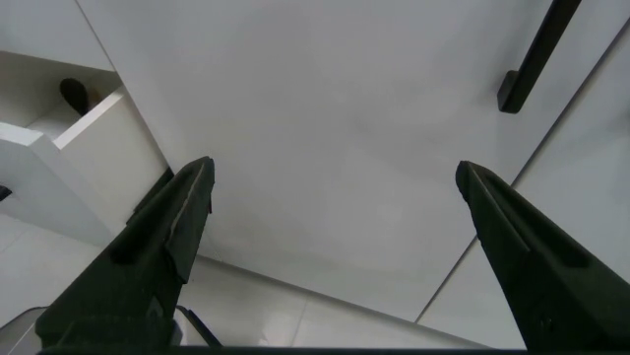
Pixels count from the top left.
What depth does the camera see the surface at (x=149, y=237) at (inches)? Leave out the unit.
3.2
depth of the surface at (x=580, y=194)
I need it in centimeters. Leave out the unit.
27.5
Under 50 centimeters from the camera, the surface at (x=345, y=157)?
Yes.
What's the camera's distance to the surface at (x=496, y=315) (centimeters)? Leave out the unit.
46.8
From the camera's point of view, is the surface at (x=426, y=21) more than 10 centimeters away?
Yes.
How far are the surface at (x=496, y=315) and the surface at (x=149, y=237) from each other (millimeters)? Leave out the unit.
529
